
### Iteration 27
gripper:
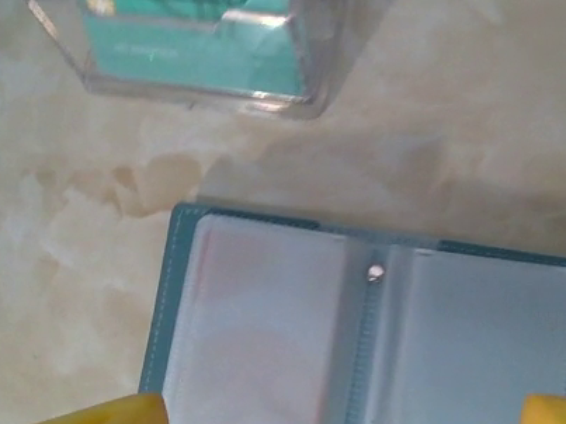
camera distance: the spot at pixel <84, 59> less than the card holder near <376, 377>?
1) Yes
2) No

2)

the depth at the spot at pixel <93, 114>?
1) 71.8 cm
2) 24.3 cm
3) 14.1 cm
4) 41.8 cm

2)

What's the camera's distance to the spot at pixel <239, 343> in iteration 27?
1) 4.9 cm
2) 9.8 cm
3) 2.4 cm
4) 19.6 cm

4)

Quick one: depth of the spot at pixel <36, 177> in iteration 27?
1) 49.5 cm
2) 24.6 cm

2)


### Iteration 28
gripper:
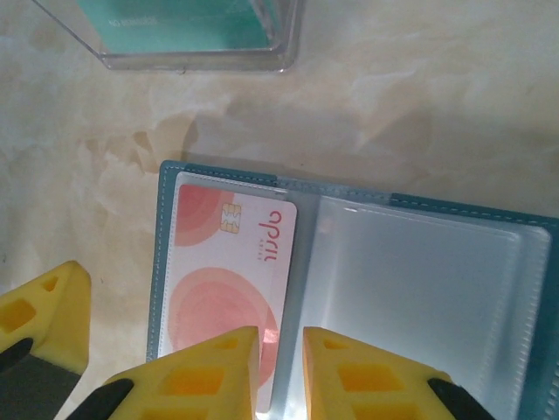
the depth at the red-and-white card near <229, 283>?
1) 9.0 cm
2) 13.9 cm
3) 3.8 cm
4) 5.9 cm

2)

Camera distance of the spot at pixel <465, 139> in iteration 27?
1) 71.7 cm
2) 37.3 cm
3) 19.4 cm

3)


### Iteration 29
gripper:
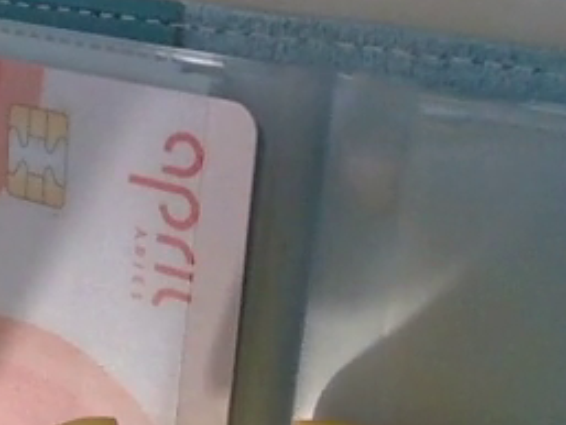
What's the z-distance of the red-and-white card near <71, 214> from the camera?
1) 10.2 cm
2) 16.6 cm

1)


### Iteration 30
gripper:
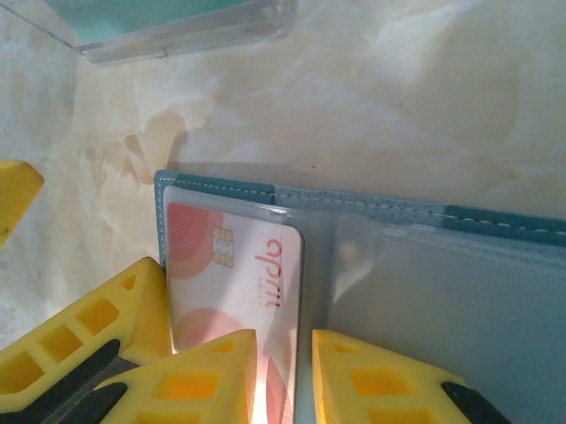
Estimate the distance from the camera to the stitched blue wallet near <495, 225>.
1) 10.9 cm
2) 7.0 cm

2)

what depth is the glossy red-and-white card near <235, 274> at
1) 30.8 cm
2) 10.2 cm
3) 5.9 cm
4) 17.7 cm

2)

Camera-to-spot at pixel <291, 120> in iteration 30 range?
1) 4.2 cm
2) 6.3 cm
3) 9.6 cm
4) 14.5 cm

3)

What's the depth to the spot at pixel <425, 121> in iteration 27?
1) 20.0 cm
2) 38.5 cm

1)

